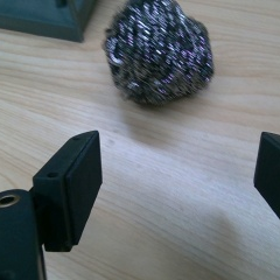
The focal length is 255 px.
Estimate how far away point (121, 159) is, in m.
0.143
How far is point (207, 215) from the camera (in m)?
0.126
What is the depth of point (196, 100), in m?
0.164
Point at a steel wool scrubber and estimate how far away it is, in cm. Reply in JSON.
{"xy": [159, 49], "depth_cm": 12.4}
